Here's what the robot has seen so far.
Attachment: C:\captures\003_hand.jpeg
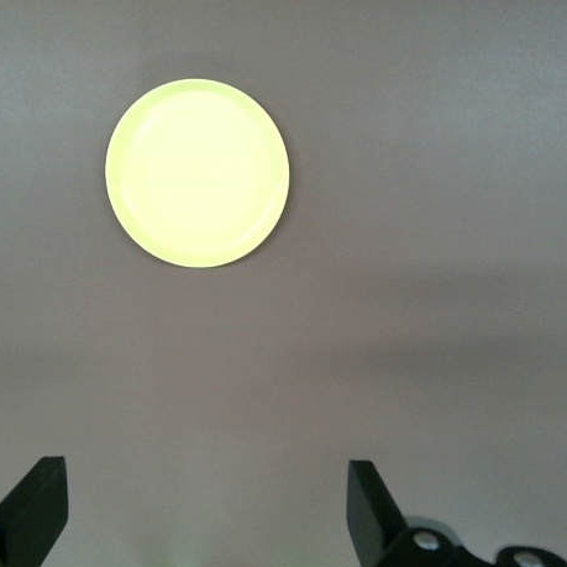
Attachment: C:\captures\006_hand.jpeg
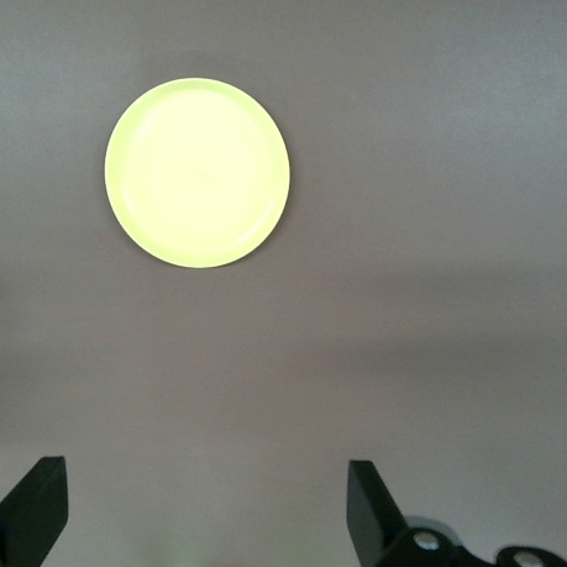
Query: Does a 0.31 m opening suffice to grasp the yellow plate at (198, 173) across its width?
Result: Yes
